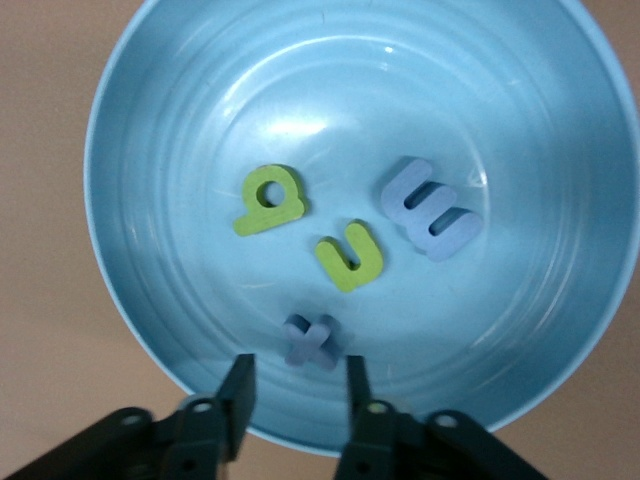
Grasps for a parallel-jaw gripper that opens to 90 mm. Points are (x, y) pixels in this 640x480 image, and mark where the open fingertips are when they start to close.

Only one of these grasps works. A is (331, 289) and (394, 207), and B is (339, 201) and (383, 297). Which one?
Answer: B

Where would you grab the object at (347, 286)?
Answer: [[341, 188], [372, 312]]

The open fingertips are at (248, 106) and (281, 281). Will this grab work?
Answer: Yes

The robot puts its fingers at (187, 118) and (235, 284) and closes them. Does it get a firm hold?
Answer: No

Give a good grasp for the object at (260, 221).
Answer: [[245, 143], [286, 248]]

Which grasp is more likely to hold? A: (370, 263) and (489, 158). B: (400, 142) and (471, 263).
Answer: B

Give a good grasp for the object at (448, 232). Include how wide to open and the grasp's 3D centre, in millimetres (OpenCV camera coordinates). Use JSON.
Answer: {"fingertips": [[364, 148], [491, 271]], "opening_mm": 68, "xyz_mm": [41, -13, 149]}

